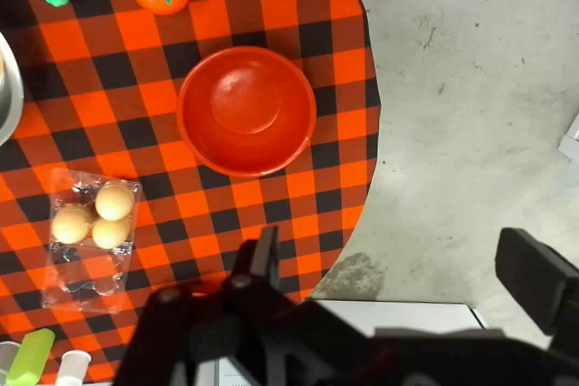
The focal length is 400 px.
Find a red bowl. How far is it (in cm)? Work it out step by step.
Pixel: (247, 102)
Opposite edges: (177, 111), (315, 111)
Size in the image = 315 - 177 = 138 px
True size ~ 15.8 cm
Distance = focal length * true size / size in the image = 400 * 15.8 / 138 = 45.8 cm
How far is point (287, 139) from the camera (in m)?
0.510
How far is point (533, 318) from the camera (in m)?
0.136
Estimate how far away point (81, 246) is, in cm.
57.2
